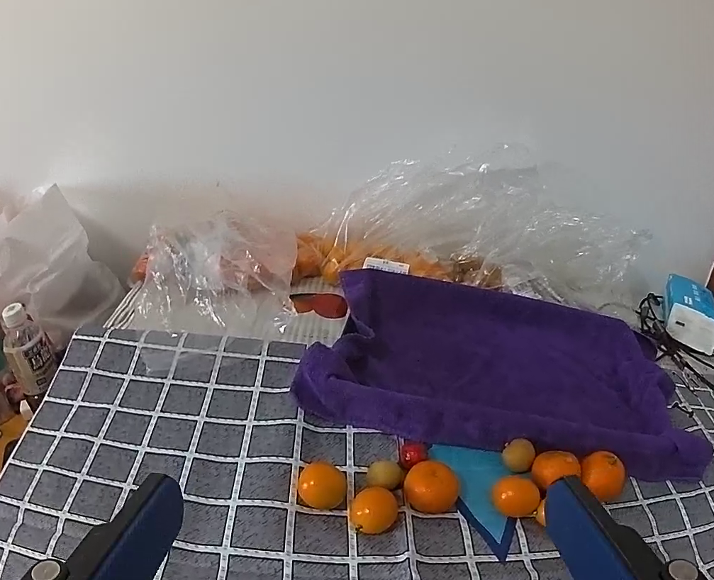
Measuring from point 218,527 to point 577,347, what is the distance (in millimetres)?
425

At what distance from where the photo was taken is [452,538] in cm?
26.0

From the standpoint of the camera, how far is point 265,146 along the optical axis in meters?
0.576

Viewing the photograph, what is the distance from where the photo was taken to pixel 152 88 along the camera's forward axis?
0.532m

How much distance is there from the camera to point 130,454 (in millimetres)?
297

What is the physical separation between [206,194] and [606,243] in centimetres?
56.0

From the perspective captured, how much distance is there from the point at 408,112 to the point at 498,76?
0.134 m

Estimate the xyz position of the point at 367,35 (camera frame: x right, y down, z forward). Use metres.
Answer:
(0.012, -0.338, 0.504)

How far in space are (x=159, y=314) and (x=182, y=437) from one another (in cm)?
15.1

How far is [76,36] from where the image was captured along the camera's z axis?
1.578 ft

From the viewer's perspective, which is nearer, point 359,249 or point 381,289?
point 381,289

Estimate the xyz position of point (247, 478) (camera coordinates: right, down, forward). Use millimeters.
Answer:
(-81, 136, 291)

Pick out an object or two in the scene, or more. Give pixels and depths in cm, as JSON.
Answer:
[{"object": "purple cloth-covered tray", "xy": [486, 361], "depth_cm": 43.2}, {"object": "bottle", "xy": [28, 351], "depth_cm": 41.1}, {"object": "blue-white box", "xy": [693, 315], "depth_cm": 49.1}]

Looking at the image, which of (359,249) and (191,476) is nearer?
(191,476)

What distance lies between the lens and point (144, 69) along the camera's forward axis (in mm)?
519

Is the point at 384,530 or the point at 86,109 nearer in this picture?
the point at 384,530

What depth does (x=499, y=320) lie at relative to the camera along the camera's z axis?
0.493 meters

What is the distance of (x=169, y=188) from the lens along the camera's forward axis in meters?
0.602
